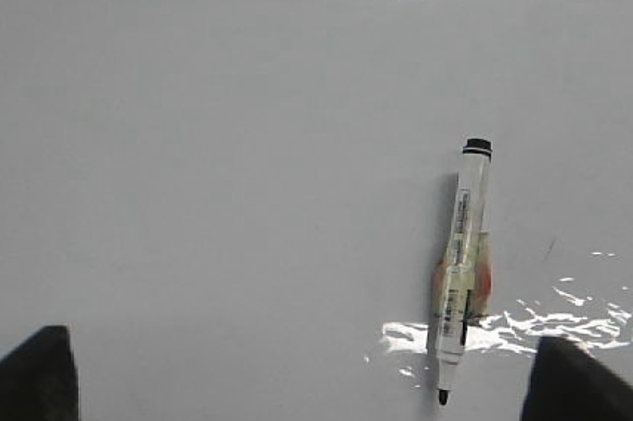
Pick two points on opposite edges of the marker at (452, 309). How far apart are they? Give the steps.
Actual size ≈ 13.6 cm
Opposite edges: (441, 403), (474, 140)
Size in pixels = sqrt((474 - 441)^2 + (403 - 140)^2) = 265 px
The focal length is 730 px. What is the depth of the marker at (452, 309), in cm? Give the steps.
Distance = focal length * actual size / size in pixels = 730 * 13.6 / 265 = 37.5 cm
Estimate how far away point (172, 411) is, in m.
0.386
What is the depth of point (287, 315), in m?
0.395
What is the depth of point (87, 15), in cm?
43.7
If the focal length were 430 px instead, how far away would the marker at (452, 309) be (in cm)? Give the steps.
Distance = focal length * actual size / size in pixels = 430 * 13.6 / 265 = 22.1 cm
